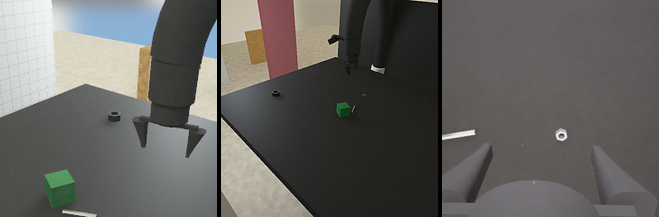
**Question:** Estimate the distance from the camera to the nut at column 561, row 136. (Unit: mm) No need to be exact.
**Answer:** 275

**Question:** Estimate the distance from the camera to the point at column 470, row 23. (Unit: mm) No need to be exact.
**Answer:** 212

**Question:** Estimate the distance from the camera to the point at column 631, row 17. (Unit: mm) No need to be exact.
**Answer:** 206

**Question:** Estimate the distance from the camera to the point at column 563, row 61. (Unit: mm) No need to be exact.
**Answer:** 229

